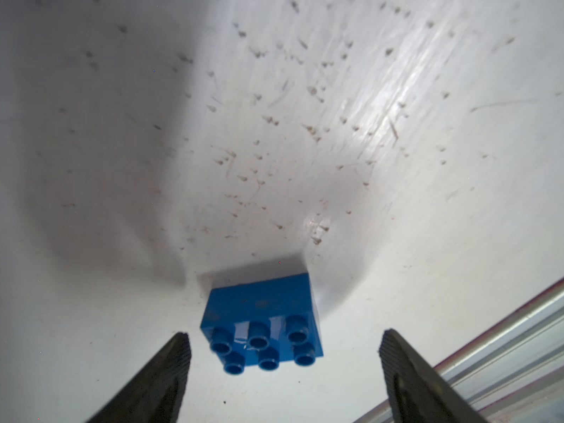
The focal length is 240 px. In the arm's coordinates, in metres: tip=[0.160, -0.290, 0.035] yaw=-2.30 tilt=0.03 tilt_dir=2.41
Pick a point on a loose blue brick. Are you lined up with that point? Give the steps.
Loose blue brick: pixel (262, 312)
Spot straight below the gripper: (282, 335)
Gap right in the picture ~ -0.008 m
Gap up in the picture ~ 0.008 m
Picture right, in the arm's axes = (cos(yaw), sin(yaw)) = (cos(-2.30), sin(-2.30)) = (-0.666, -0.746)
Picture up, in the arm's axes = (-sin(yaw), cos(yaw)) = (0.746, -0.666)
Move = gap right * picture right + gap up * picture up = -0.008 * (-0.666, -0.746) + 0.008 * (0.746, -0.666) = (0.011, 0.001) m
Goal = tip + move = (0.160, -0.290) + (0.011, 0.001) = (0.171, -0.289) m
Length of the move = sqrt(0.011**2 + 0.001**2) = 0.011 m
Lined up (within 0.02 m)? 0.011 < 0.02, so yes
